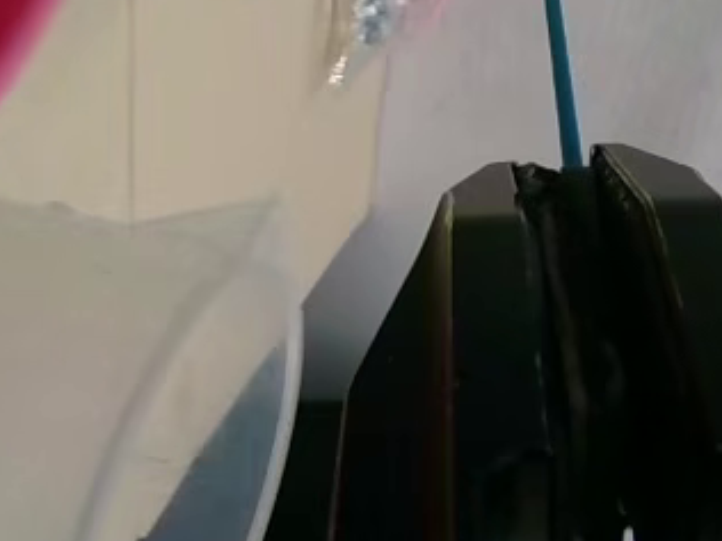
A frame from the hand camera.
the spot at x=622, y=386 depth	6.6 cm
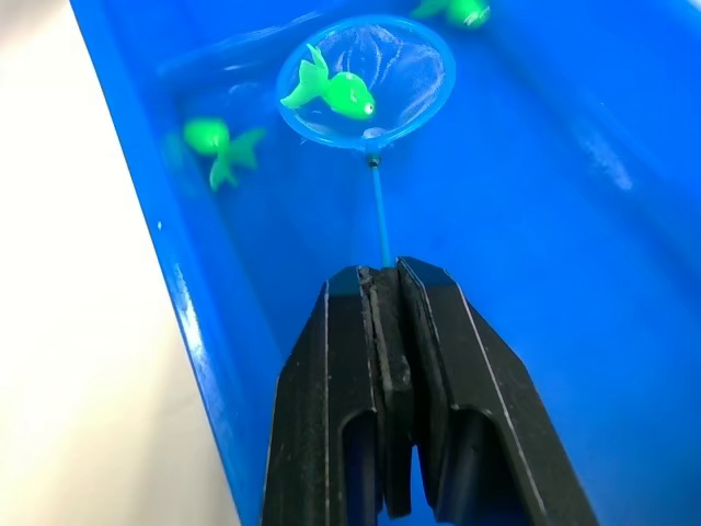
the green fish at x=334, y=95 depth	17.0 cm
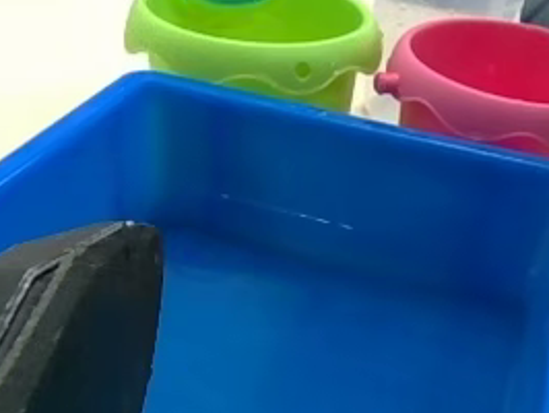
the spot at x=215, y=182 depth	35.4 cm
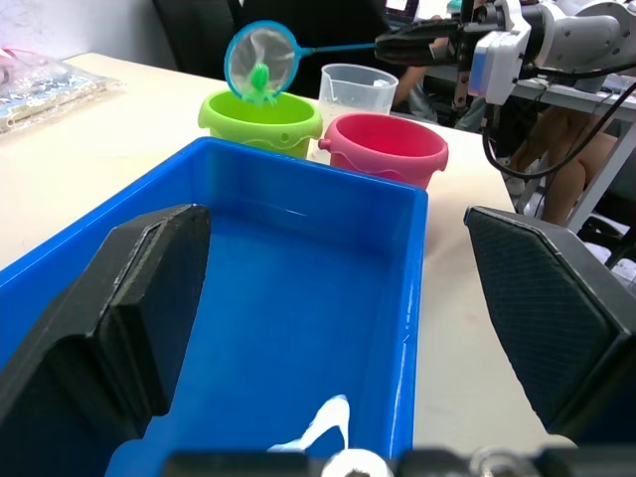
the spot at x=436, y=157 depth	32.3 cm
